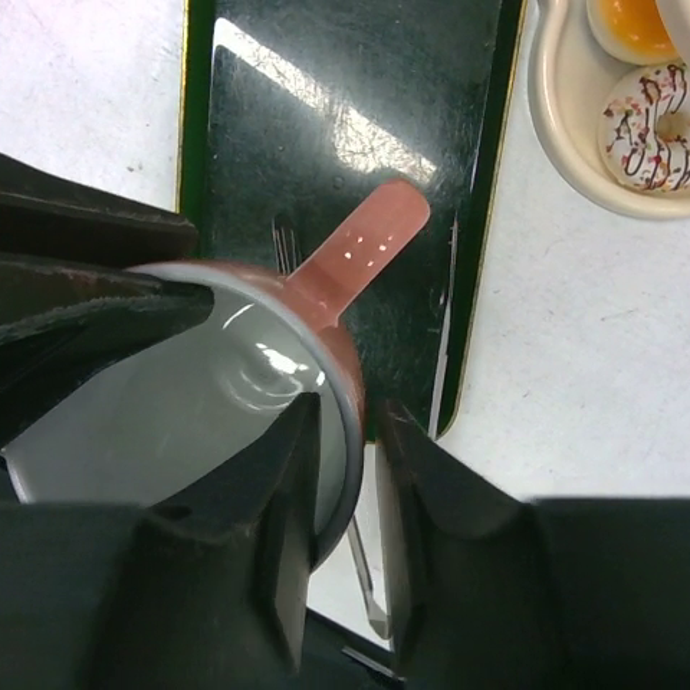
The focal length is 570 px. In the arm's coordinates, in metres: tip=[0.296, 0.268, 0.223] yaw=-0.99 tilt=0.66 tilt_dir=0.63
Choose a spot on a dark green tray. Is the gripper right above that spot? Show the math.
Dark green tray: at (319, 99)
Spot straight below the gripper: (374, 301)
Gap right in the picture ≈ -0.033 m
Gap up in the picture ≈ 0.120 m
Picture right, in the arm's axes = (cos(yaw), sin(yaw)) = (cos(-0.99), sin(-0.99)) = (0.549, -0.836)
Picture up, in the arm's axes = (-sin(yaw), cos(yaw)) = (0.836, 0.549)
Move = gap right × picture right + gap up × picture up = -0.033 × (0.549, -0.836) + 0.120 × (0.836, 0.549) = (0.082, 0.093) m
Goal = tip + move = (0.296, 0.268) + (0.082, 0.093) = (0.378, 0.361) m
Length of the move = √(0.082² + 0.093²) = 0.124 m
Lined up (within 0.02 m)? 0.124 ≥ 0.02, so no
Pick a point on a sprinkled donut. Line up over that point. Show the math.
Sprinkled donut: at (667, 132)
Spot straight below the gripper: (374, 301)
Gap right in the picture ≈ 0.161 m
Gap up in the picture ≈ 0.098 m
Picture right, in the arm's axes = (cos(yaw), sin(yaw)) = (cos(-0.99), sin(-0.99)) = (0.549, -0.836)
Picture up, in the arm's axes = (-sin(yaw), cos(yaw)) = (0.836, 0.549)
Move = gap right × picture right + gap up × picture up = 0.161 × (0.549, -0.836) + 0.098 × (0.836, 0.549) = (0.170, -0.081) m
Goal = tip + move = (0.296, 0.268) + (0.170, -0.081) = (0.466, 0.187) m
Length of the move = √(0.170² + (-0.081)²) = 0.188 m
Lined up before moving (within 0.02 m)? 0.188 ≥ 0.02, so no
